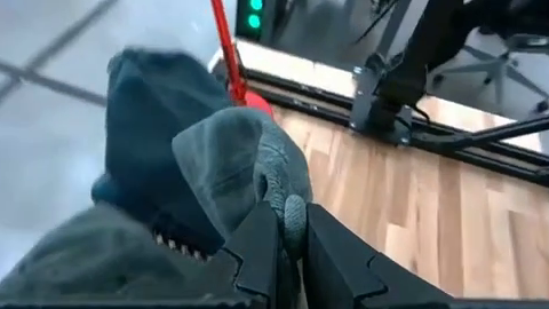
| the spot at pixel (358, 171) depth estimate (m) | 0.7 |
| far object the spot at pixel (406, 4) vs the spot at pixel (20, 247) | spot at pixel (406, 4) |
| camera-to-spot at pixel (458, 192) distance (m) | 0.7 |
